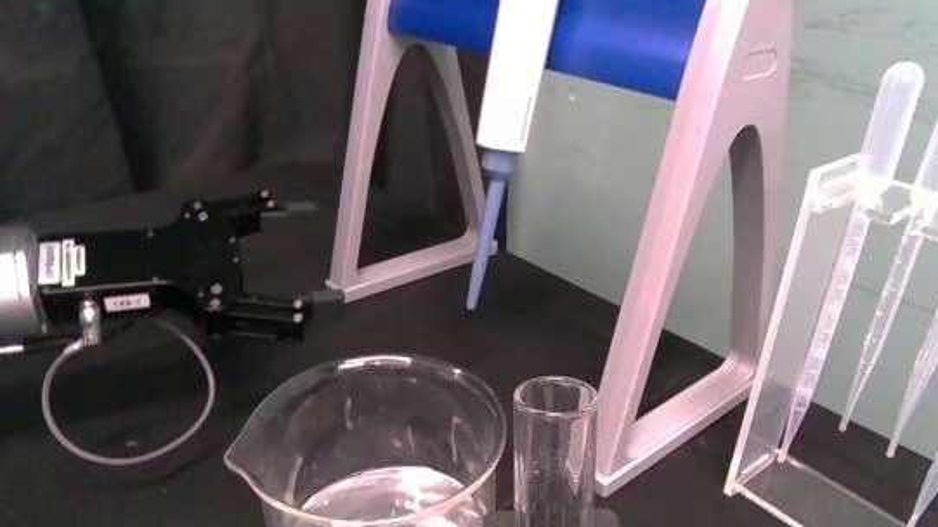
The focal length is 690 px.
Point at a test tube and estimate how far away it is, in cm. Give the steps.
Position in the image: (543, 449)
Edges: (519, 523), (590, 523)
Span in pixels = 590 - 519 = 71 px
True span ≈ 1.5 cm
Depth = focal length × true span / span in pixels = 690 × 1.5 / 71 = 14.6 cm
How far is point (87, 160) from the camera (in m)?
0.700
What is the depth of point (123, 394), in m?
0.447
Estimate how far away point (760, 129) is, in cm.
33.3
